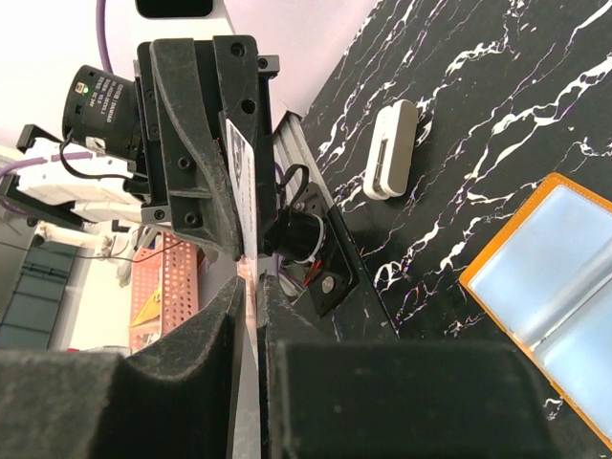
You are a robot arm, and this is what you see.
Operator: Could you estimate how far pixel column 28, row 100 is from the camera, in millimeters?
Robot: Maybe 620 millimeters.
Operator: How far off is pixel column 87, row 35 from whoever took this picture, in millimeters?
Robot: Close to 579 millimeters.
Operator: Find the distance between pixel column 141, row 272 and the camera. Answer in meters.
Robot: 1.025 meters or so.
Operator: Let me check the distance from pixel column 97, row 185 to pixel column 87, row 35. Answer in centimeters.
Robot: Best guess: 32.7 centimeters.
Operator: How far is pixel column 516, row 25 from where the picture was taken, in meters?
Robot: The depth is 0.382 meters.
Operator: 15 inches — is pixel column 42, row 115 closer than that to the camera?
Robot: no
